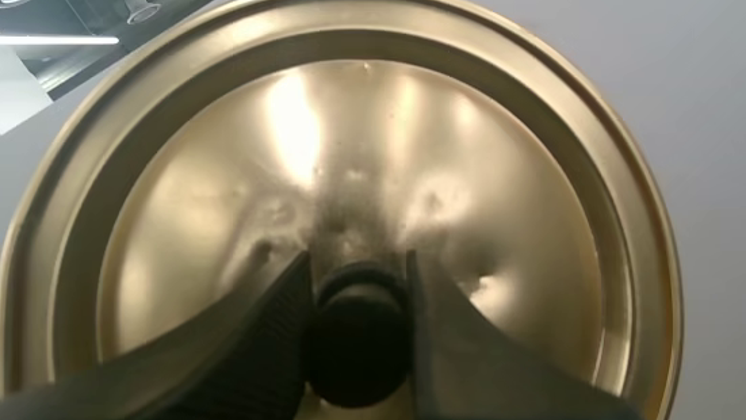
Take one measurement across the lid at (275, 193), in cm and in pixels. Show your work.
Real size: about 15.8 cm
Endpoints: (34, 179), (667, 217)
Size in the image = sqrt((667 - 34)^2 + (217 - 179)^2) = 634 px
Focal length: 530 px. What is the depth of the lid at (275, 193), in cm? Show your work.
Distance from the camera = focal length * real size / size in the image = 530 * 15.8 / 634 = 13.2 cm
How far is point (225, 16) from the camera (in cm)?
13.2
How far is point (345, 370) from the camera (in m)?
0.112
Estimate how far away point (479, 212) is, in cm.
14.1
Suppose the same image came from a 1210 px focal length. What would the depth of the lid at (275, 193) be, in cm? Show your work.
Distance from the camera = focal length * real size / size in the image = 1210 * 15.8 / 634 = 30.2 cm
